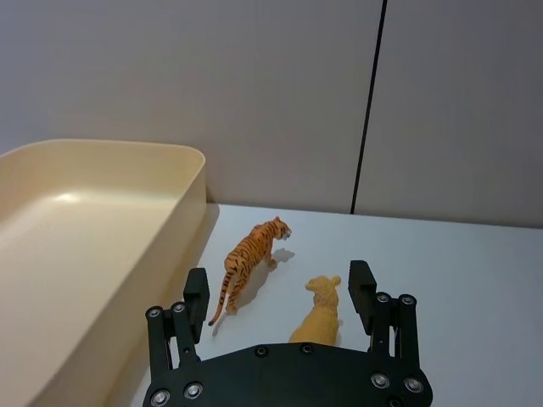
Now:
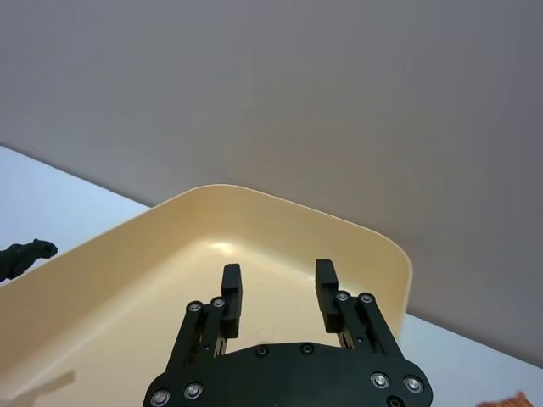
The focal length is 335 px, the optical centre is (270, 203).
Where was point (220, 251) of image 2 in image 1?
[66, 201]
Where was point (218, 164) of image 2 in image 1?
[39, 125]
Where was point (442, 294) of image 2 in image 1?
[246, 181]
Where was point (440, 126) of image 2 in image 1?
[192, 49]
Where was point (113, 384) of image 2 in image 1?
out of view
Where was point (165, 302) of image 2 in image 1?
[13, 249]
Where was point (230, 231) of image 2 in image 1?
[71, 183]
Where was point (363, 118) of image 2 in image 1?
[138, 54]
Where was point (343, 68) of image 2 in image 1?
[106, 14]
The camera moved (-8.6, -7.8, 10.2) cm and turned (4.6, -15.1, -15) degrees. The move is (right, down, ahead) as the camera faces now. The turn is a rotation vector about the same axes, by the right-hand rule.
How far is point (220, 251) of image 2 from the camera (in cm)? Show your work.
Same point in image 1: (66, 201)
Lens distortion: small
Corrected for the turn = (66, 201) rotated by (-4.6, 15.1, 15) degrees = (175, 190)
Parallax in y = 190 - 251 = -61 px
Pixels from centre = 190 - 203 = -13 px
Depth = (focal length * move down - pixels from centre * move ahead) / parallax = (335 * (-7.8) - (-13) * 10.2) / (-61) = (-2613 - (-132.6)) / (-61) = -2480.4 / (-61) = 40.7 cm
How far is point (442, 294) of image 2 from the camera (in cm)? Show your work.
Same point in image 1: (246, 181)
Lens distortion: small
Corrected for the turn = (246, 181) rotated by (-4.6, 15.1, 15) degrees = (337, 214)
Parallax in x = 337 - 442 = -105 px
Pixels from centre = 337 - 270 = 67 px
Depth = (focal length * move right - pixels from centre * move ahead) / parallax = (335 * (-8.6) - 67 * 10.2) / (-105) = (-2881 - 683.4) / (-105) = -3564.4 / (-105) = 33.9 cm
